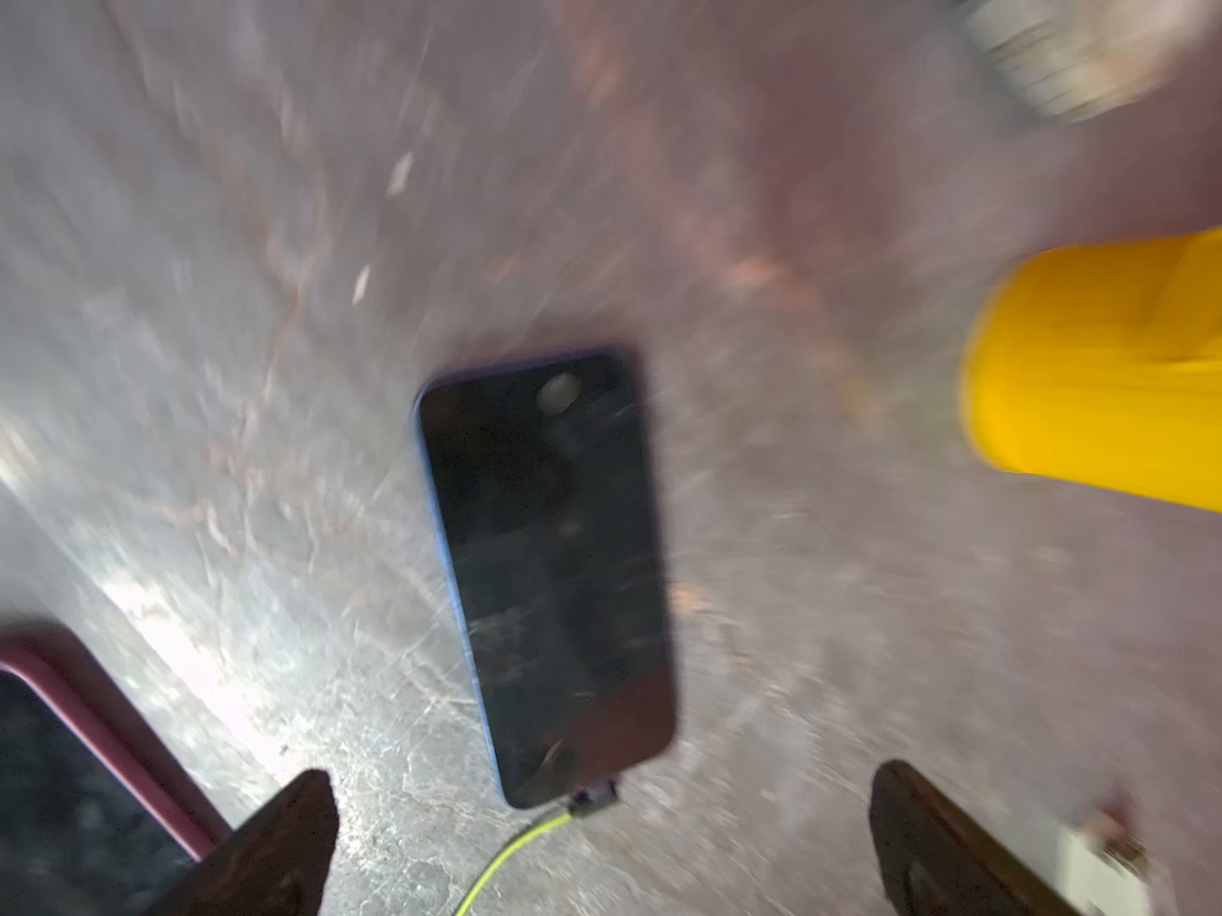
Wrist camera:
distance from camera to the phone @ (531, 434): 6.7 in
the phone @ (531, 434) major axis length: 6.0 in
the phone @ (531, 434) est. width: 2.8 in
